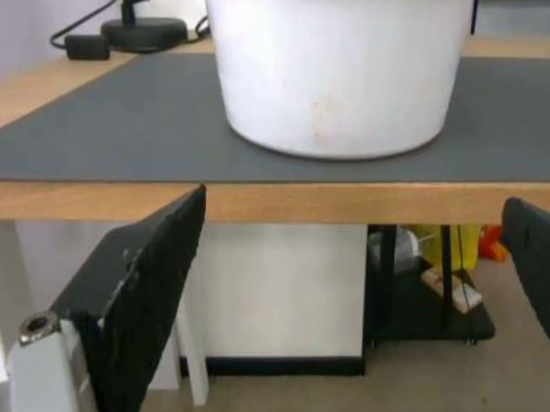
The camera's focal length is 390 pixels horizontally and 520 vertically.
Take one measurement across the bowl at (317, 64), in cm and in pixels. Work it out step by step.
Real size ≈ 18.7 cm
Edges: (216, 64), (458, 64)
Size in the image = 458 − 216 = 242 px
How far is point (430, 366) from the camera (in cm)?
124.9
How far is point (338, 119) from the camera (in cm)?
27.5
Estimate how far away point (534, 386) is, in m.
1.202
